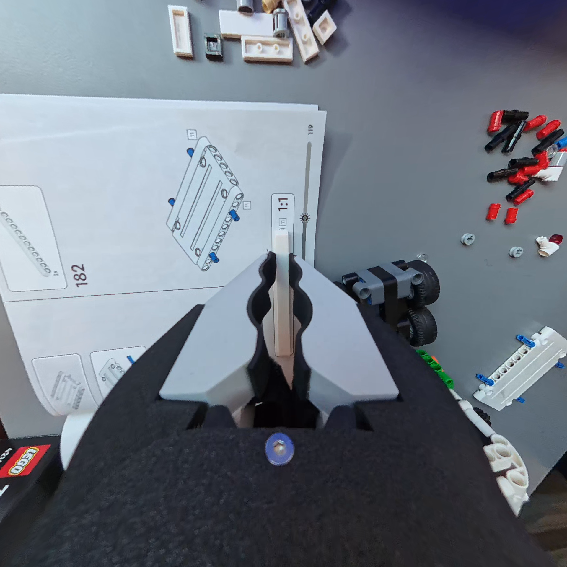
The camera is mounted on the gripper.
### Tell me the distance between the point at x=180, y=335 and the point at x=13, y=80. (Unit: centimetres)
14.1 cm

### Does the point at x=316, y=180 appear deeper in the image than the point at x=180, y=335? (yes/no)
Yes

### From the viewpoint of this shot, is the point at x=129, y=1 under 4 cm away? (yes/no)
No

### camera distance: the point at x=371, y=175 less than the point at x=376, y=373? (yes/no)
No

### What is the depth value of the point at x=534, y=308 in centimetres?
20.2 cm

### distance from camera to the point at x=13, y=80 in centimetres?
10.6 cm

